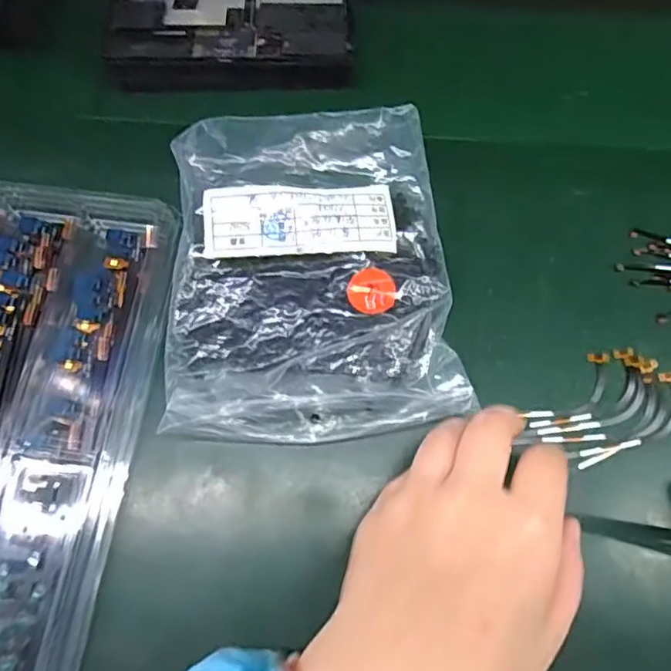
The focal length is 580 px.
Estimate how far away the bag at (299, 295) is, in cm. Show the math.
Opposite edges: (322, 111), (322, 443)
Physical span ≈ 16.9 cm
Span in the image = 443 − 111 = 332 px
Depth = focal length × physical span ÷ span in the image = 580 × 16.9 ÷ 332 = 29.5 cm
